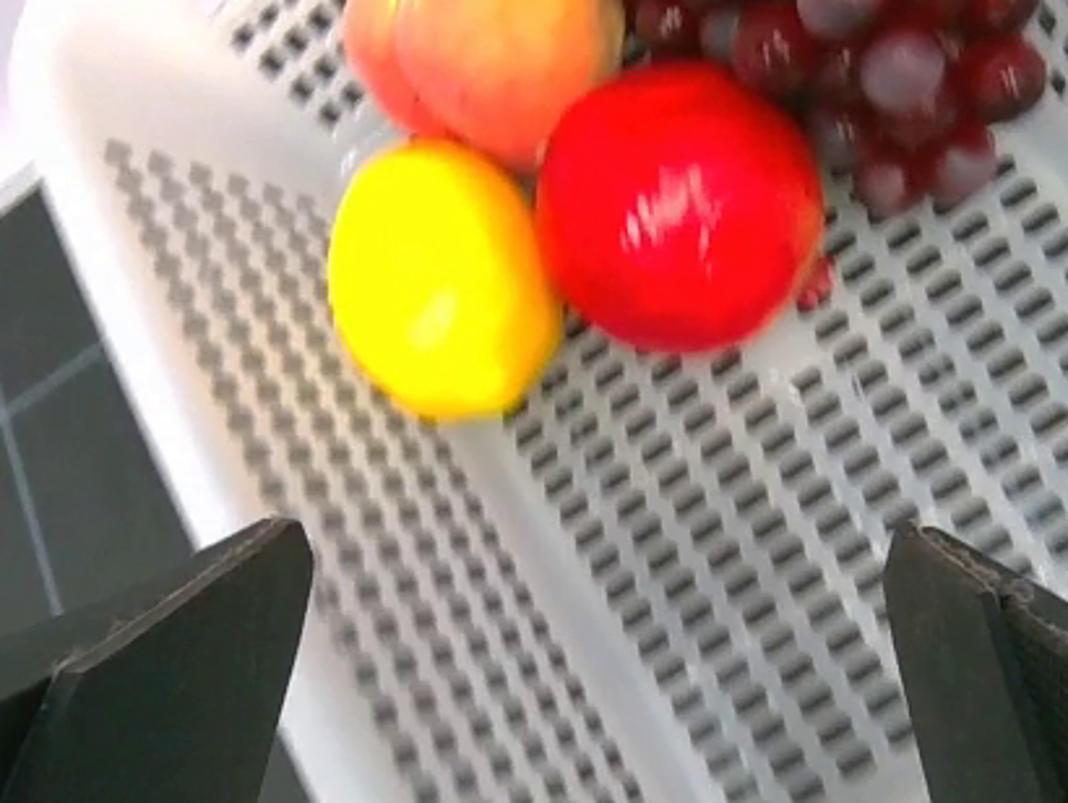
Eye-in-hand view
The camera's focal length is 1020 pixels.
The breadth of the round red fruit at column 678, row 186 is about 0.070 m.
